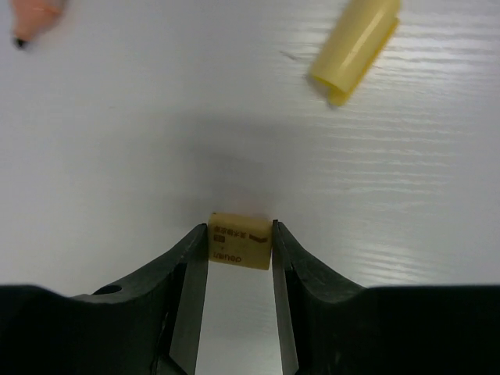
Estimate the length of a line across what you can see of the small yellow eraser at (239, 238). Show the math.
Real size ≈ 2.4 cm
Opposite edges: (236, 266), (242, 215)
Size in pixels = √((242 − 236)² + (266 − 215)²) = 51 px
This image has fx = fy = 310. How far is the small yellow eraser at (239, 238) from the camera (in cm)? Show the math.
Distance from the camera = focal length × real size ÷ size in pixels = 310 × 2.4 ÷ 51 = 14.6 cm
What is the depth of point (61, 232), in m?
0.186
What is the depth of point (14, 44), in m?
0.160
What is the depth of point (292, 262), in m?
0.094
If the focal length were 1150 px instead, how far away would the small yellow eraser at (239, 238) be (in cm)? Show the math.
Distance from the camera = focal length × real size ÷ size in pixels = 1150 × 2.4 ÷ 51 = 54.1 cm
